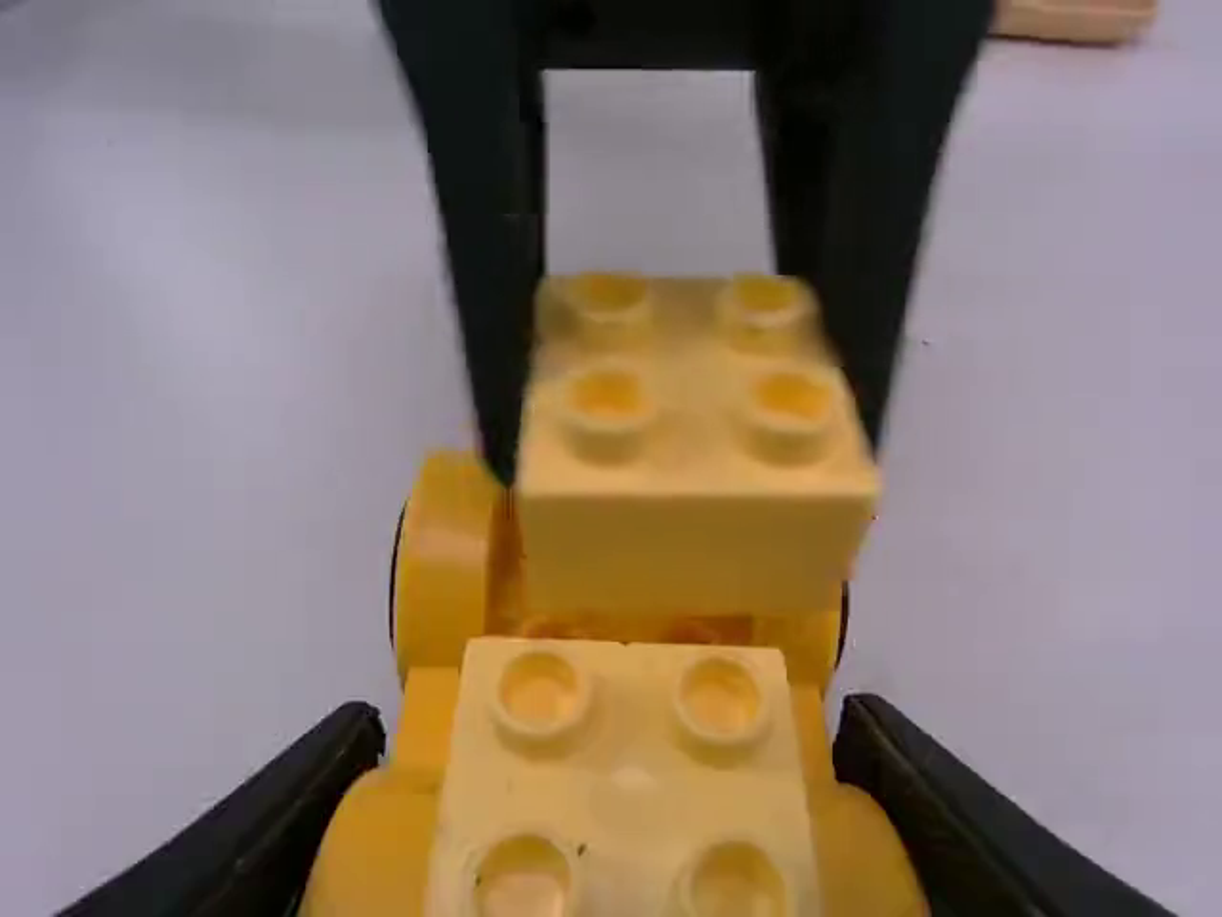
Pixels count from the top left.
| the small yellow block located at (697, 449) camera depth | 7.4 cm |
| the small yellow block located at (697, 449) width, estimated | 3.4 cm |
